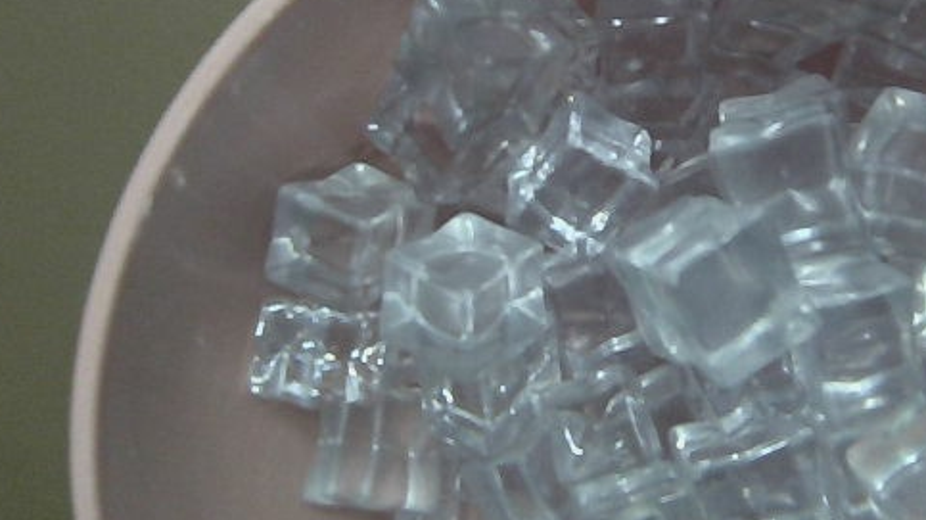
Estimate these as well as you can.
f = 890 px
| range to the pink bowl | 5.9 inches |
| range to the ice at <340, 225> | 6.5 inches |
| true width of the ice at <340, 225> | 0.9 inches |
